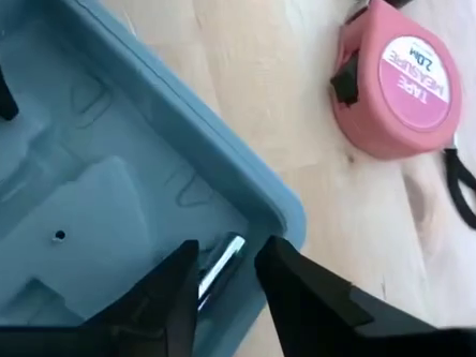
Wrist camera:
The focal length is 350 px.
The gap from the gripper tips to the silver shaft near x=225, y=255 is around 4 mm.
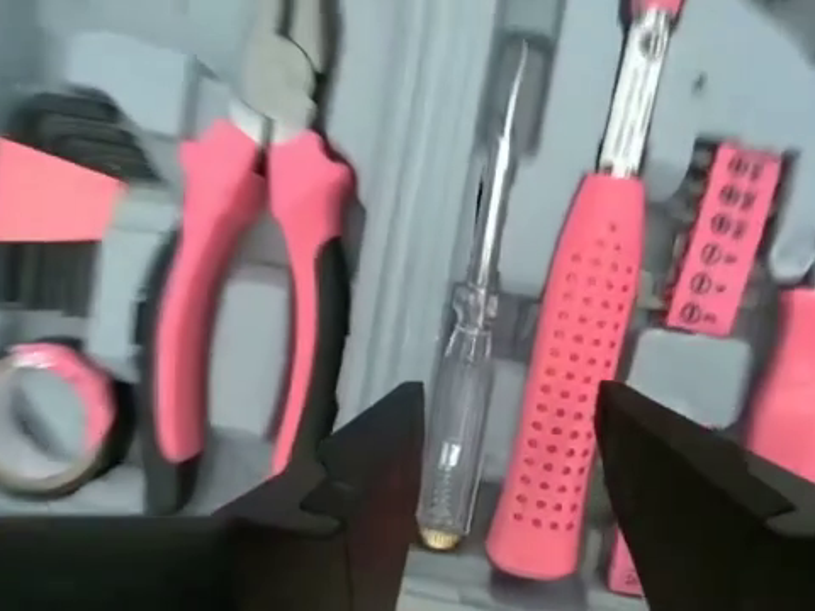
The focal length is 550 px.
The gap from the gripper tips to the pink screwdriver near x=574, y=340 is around 36 mm.
